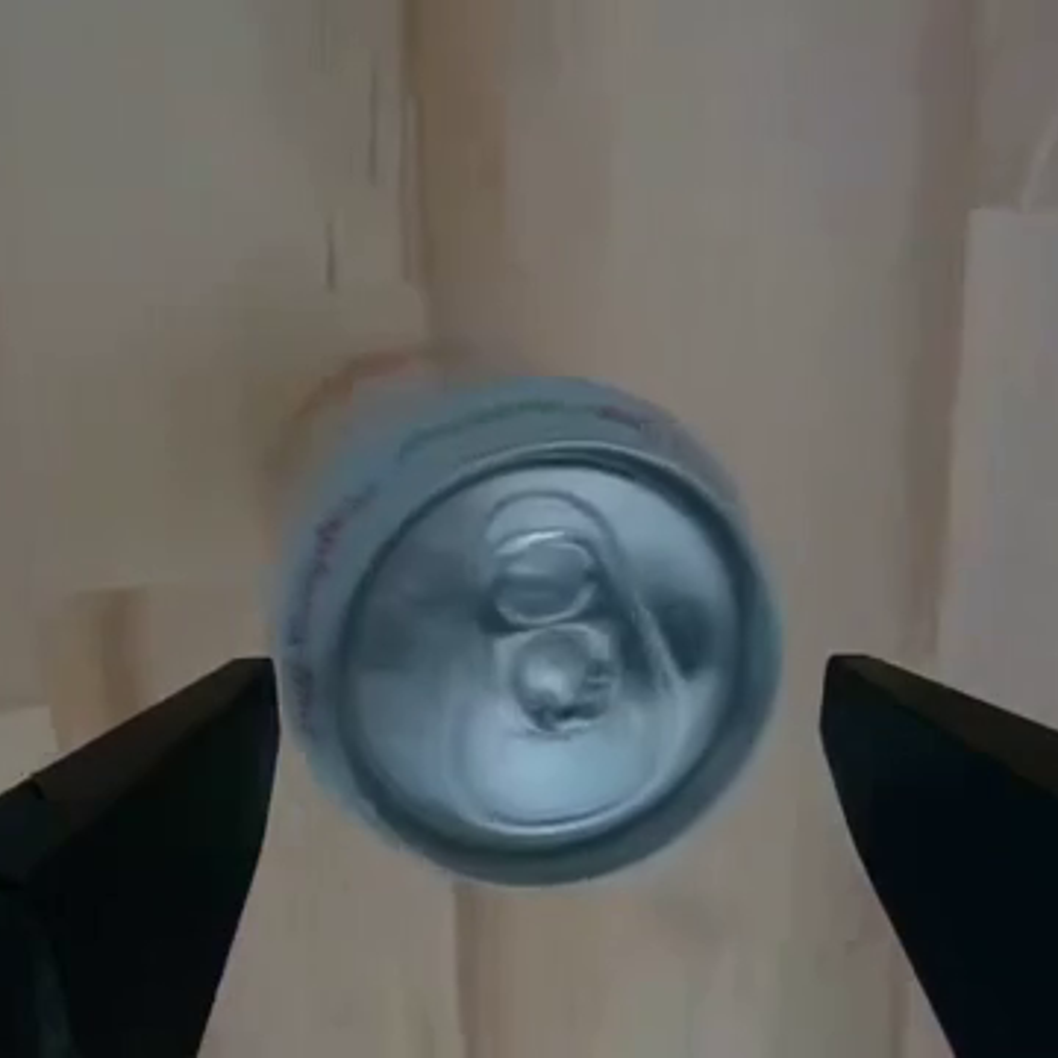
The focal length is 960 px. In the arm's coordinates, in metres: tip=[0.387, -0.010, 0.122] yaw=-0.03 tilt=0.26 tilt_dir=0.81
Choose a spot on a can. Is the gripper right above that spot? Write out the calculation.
Can: pixel (527, 630)
Going straight down, the gripper lands at: (539, 704)
Gap right in the image ≈ -0.001 m
Gap up in the image ≈ 0.009 m
Image right, in the arm's axes = (cos(yaw), sin(yaw)) = (cos(-0.03), sin(-0.03)) = (1.000, -0.030)
Image up, in the arm's axes = (-sin(yaw), cos(yaw)) = (0.030, 1.000)
Move = gap right × image right + gap up × image up = -0.001 × (1.000, -0.030) + 0.009 × (0.030, 1.000) = (-0.001, 0.009) m
Goal = tip + move = (0.387, -0.010) + (-0.001, 0.009) = (0.386, -0.001) m
Distance to move = √((-0.001)² + 0.009²) = 0.009 m
Lined up (within 0.02 m)? 0.009 < 0.02, so yes
